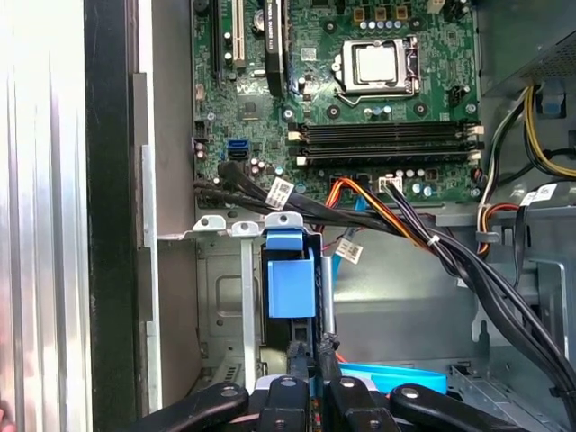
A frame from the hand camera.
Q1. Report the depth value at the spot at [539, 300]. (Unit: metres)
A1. 0.30 metres

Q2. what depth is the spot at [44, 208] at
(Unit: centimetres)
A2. 32 centimetres

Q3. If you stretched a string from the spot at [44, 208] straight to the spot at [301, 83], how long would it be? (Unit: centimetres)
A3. 26 centimetres

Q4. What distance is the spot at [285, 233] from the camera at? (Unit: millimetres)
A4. 164 millimetres

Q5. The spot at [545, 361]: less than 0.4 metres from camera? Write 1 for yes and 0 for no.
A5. 1

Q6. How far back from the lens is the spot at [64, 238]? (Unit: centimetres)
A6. 32 centimetres

